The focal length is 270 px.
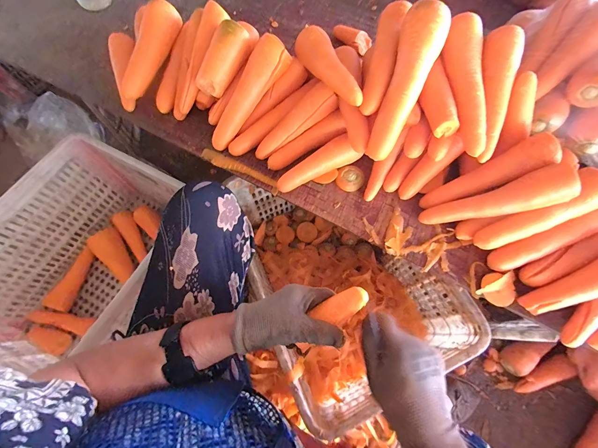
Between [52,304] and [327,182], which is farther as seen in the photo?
[52,304]

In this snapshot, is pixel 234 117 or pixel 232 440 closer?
pixel 232 440

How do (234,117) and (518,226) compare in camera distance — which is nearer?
(518,226)

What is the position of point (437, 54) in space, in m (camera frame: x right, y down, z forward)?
(0.207, -0.254, 0.404)

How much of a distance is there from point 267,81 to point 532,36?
0.465 meters

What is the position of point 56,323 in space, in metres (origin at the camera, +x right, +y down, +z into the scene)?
(-0.637, 0.262, 0.713)

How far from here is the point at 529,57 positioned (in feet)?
1.511

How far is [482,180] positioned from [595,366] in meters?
0.569

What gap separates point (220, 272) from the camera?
15.76 inches

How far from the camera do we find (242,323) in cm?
31.8

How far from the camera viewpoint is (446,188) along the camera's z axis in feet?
1.549

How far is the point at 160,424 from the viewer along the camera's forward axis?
0.259 meters

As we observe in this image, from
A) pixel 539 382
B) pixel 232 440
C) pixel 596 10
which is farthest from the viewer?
pixel 539 382

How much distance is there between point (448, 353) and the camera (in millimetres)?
476

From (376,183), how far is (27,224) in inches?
30.16

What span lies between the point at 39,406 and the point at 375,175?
1.689 ft

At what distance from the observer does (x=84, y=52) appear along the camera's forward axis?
0.629m

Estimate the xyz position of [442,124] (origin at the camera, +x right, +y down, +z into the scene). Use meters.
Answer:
(0.213, -0.147, 0.402)

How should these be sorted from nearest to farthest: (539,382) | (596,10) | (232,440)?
(232,440), (596,10), (539,382)

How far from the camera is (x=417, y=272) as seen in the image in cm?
61.9

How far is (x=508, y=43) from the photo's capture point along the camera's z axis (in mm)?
397

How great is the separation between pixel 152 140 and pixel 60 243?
0.413 meters

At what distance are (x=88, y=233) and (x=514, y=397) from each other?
121.0cm
